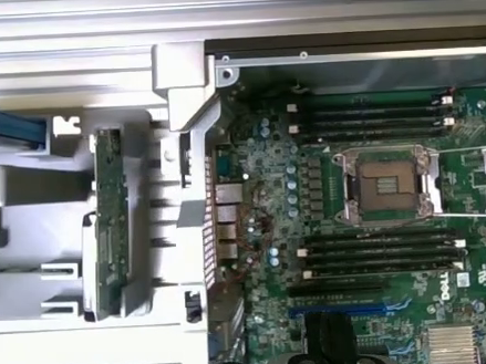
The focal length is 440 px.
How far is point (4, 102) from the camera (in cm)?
44.8
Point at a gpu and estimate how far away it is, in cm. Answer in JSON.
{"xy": [106, 225], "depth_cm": 37.3}
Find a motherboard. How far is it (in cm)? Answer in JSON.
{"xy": [402, 257], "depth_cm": 41.4}
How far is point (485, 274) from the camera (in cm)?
41.5
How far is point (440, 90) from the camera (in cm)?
41.6
